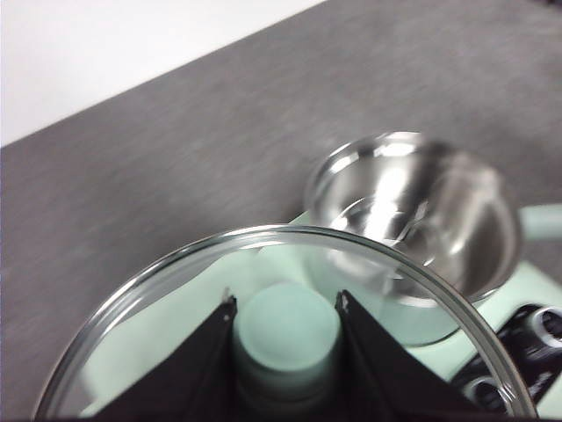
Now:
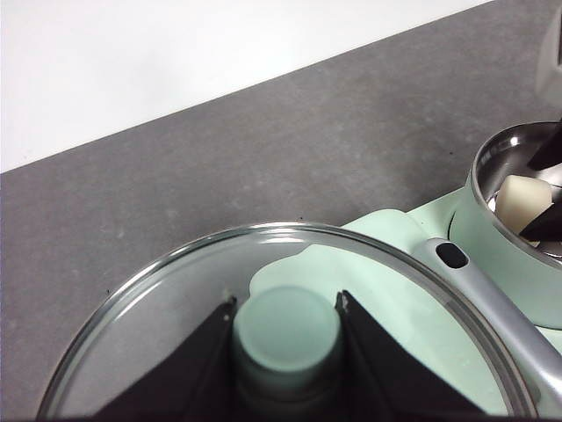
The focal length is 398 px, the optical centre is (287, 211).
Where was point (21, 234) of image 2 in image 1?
out of view
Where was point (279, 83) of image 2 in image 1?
[128, 99]
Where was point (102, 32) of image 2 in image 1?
out of view
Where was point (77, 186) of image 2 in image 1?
out of view
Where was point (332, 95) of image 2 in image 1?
[188, 108]
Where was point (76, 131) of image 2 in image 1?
out of view
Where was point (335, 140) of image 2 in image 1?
[193, 159]
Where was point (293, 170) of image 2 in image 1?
[149, 201]
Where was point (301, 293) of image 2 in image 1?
moved
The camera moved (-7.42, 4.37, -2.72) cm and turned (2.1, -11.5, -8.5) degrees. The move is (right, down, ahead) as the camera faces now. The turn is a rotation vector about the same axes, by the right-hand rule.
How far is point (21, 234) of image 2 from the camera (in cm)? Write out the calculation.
Match in image 1: out of view, so can't triangulate
Estimated depth ~ 50.2 cm
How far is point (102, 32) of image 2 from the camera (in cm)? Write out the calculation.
Match in image 1: out of view, so can't triangulate
Estimated depth ~ 50.0 cm
